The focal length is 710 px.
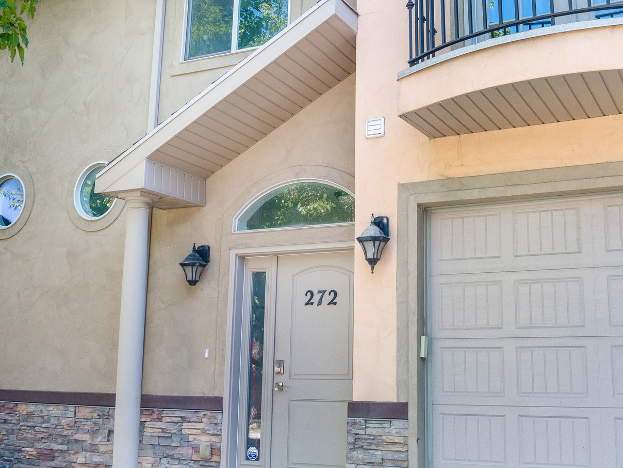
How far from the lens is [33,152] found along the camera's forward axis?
837cm

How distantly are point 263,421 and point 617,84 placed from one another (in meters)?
4.14

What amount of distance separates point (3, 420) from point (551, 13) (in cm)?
685

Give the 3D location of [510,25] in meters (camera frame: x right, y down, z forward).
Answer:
(1.25, -1.31, 4.33)

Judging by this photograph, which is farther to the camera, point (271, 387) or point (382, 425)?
point (271, 387)

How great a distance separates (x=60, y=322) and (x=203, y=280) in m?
1.88

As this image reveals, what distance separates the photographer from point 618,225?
4.66 metres

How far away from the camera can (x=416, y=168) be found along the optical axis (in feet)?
17.2

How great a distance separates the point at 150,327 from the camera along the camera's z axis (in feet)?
23.4

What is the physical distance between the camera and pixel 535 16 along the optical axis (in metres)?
4.34

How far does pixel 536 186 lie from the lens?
189 inches

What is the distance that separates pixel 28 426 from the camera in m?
7.72

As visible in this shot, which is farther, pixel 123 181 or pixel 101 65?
pixel 101 65

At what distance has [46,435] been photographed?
24.8 feet

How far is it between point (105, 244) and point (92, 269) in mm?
302

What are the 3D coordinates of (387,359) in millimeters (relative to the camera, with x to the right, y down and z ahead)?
(549, 900, 5102)

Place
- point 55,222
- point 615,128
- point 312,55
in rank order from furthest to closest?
point 55,222
point 312,55
point 615,128

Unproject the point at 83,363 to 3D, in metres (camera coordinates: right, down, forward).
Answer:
(-2.31, 1.31, 7.49)

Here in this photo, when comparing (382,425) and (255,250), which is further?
(255,250)

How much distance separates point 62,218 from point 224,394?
2888 mm

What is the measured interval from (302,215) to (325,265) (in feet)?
1.70

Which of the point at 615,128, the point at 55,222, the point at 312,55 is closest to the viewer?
the point at 615,128

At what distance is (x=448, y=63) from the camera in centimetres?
461
